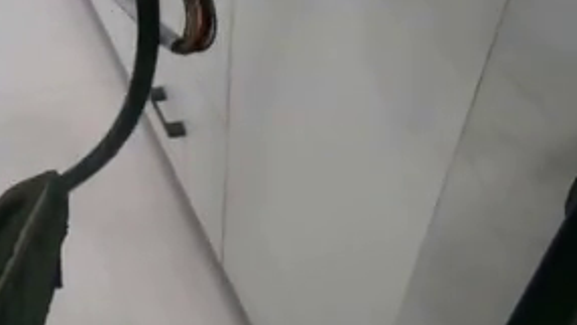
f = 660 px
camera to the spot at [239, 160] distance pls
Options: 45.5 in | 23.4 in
23.4 in
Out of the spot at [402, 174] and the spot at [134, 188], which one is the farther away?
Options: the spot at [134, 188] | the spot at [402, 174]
the spot at [134, 188]
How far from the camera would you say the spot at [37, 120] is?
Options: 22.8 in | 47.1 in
47.1 in
